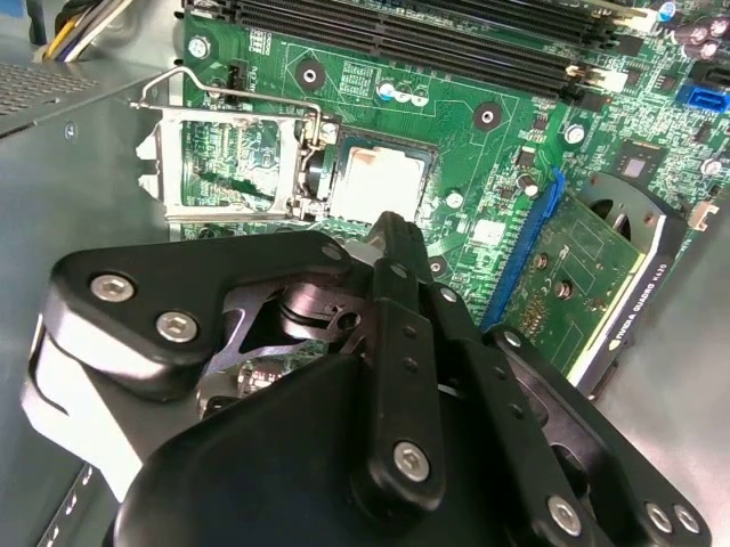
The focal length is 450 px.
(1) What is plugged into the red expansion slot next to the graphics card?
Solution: The slot by the graphics card is blue, not red, and the card itself is plugged into it.
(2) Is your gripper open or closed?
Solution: It looks closed
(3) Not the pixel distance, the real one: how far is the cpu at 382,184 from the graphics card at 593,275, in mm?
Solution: ~92 millimeters
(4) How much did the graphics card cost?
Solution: Can't tell from the photo
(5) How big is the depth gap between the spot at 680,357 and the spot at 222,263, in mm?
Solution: By about 141 millimeters.
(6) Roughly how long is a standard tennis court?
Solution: About 24 metres
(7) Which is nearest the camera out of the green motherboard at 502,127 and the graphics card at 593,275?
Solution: The nearer one is the graphics card.
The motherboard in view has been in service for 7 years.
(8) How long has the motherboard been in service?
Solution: 7 years
